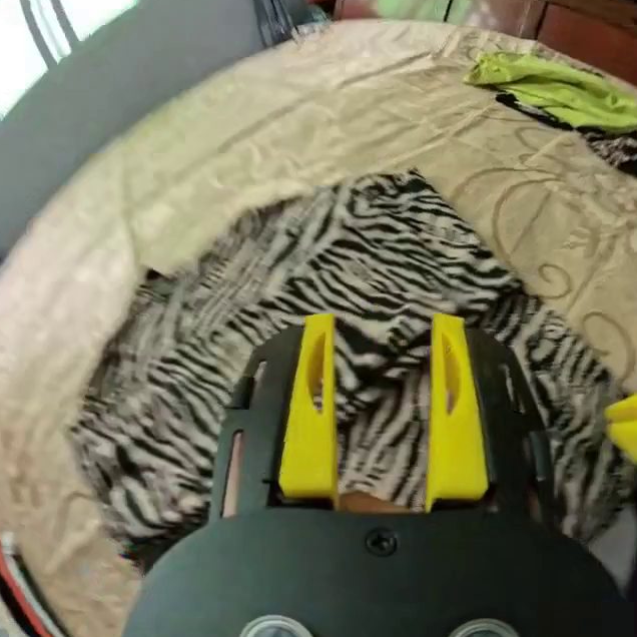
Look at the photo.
(1) Estimate the distance from the camera to the surface at x=548, y=384. (in centimeters) A rough figure will do. Answer in a sentence.
Solution: Its depth is about 20 cm.
(2) Tell me if the surface at x=226, y=210 is nearer to the camera than 70 cm.
Solution: Yes
(3) Report the depth value at the surface at x=171, y=479. (in centimeters) A rough figure will do. Tell me briefly.
Solution: Estimated at 26 cm.
